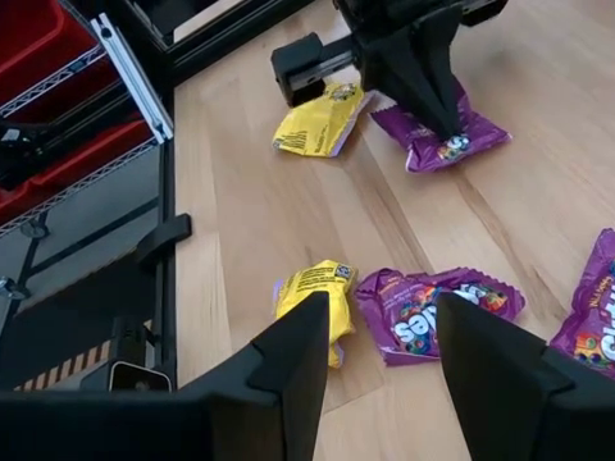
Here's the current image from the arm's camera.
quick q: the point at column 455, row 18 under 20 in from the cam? yes
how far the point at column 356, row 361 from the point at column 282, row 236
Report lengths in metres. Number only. 0.117
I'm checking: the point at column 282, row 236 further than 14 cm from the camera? yes
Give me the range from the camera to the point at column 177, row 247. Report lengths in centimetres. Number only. 36.6
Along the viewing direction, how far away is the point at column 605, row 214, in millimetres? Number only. 207
